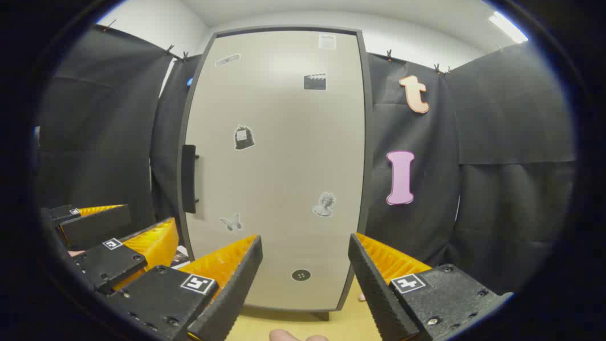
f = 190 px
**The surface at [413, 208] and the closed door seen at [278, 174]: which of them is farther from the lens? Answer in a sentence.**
Given the surface at [413, 208] and the closed door seen at [278, 174], the farther one from the lens is the surface at [413, 208].

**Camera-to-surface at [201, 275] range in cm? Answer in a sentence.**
From the lens, the surface at [201, 275] is about 7.7 cm away.

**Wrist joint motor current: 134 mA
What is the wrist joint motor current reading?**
134 mA

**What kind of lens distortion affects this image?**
Strong fisheye distortion

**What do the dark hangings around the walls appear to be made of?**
They appear to be made of black fabric.

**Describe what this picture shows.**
A fisheye view past orange and black gripper fingers shows a pale door-like panel with small stickers on it, surrounded by black hangings with a letter t and a letter I.

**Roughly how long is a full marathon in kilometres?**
About 42 kilometres

